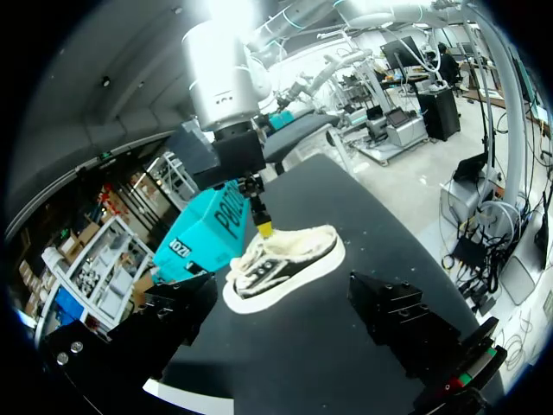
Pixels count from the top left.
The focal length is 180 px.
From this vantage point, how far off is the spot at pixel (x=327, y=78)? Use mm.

The camera is 1123 millimetres from the spot at pixel (x=327, y=78).

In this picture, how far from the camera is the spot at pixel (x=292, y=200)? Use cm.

Looks like 58.9 centimetres.

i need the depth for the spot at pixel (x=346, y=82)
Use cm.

About 283.0 centimetres from the camera.

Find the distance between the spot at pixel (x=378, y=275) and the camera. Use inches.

Depth: 9.6 inches.

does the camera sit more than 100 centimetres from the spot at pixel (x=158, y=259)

no

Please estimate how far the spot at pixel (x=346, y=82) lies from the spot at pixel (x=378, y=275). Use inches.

About 154.5 inches.

